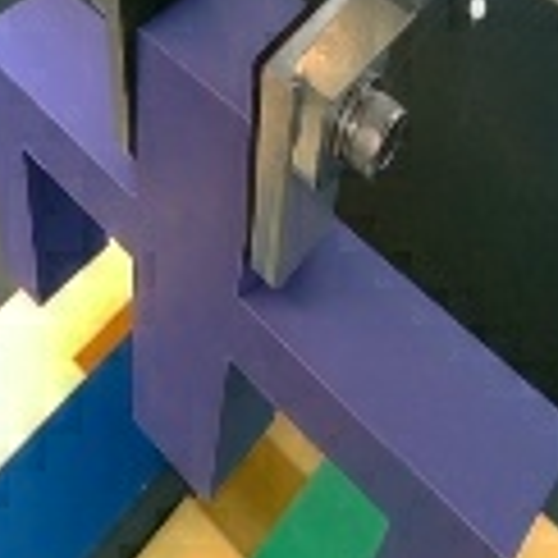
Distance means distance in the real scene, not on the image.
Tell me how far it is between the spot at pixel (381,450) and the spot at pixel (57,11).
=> About 12.4 cm, straight-line.
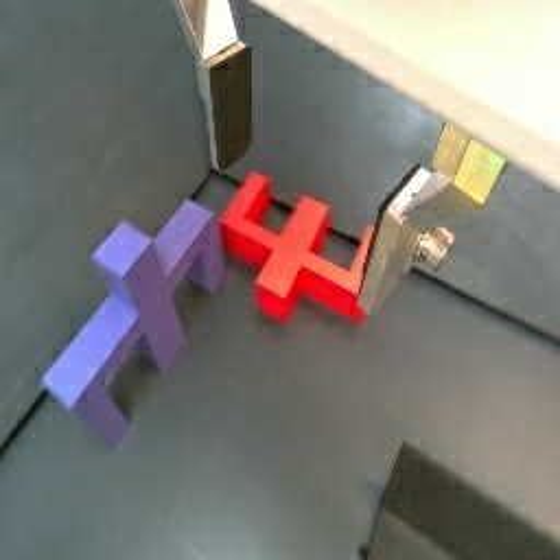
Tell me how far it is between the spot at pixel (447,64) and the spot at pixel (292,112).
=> About 33.9 cm, straight-line.
